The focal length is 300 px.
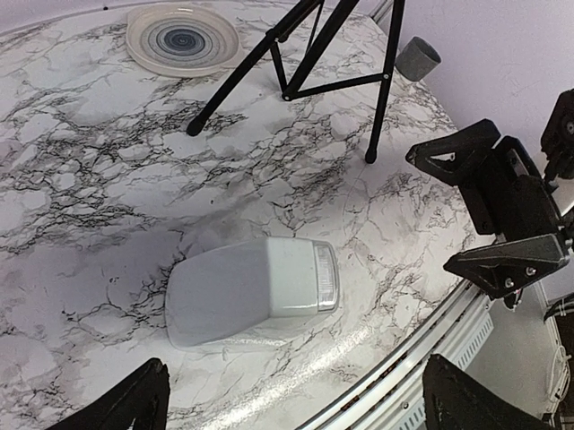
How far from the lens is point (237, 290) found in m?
0.15

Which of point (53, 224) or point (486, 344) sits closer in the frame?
point (53, 224)

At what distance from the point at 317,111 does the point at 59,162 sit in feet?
1.26

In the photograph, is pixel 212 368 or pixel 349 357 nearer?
pixel 212 368

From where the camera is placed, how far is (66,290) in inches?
9.56

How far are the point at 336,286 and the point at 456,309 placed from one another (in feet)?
1.38

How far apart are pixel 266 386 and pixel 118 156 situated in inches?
12.31

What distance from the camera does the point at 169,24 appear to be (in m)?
0.41

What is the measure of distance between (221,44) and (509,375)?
2.753 feet

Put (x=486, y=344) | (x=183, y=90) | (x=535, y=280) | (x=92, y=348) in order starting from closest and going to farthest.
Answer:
(x=535, y=280) < (x=92, y=348) < (x=183, y=90) < (x=486, y=344)

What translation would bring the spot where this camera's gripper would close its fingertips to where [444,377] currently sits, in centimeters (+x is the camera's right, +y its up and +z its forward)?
(4.6, 0.5, -1.7)

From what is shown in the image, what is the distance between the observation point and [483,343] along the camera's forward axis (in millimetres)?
455

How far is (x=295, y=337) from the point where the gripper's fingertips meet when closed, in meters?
0.24

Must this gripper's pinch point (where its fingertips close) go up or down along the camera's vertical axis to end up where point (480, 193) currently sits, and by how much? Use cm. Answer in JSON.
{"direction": "up", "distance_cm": 7.6}

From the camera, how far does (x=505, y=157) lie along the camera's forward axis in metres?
0.20

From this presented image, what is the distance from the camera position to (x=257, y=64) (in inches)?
18.21

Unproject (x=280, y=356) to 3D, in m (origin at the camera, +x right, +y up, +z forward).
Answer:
(-0.014, -0.149, 0.312)

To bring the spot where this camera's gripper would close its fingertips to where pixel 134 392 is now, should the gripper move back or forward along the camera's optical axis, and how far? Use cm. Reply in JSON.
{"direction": "back", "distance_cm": 2.3}

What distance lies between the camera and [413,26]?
712 mm

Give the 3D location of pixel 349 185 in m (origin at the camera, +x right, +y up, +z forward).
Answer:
(0.084, 0.052, 0.441)

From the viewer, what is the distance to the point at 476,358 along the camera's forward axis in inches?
17.09

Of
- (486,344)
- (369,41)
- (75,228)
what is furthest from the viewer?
(369,41)

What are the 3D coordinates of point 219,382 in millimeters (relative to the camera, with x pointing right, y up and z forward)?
(-76, -166, 276)

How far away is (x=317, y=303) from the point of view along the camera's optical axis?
0.450 ft

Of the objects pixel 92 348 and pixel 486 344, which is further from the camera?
pixel 486 344

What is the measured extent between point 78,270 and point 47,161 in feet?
0.46

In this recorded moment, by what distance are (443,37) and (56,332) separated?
99.7cm
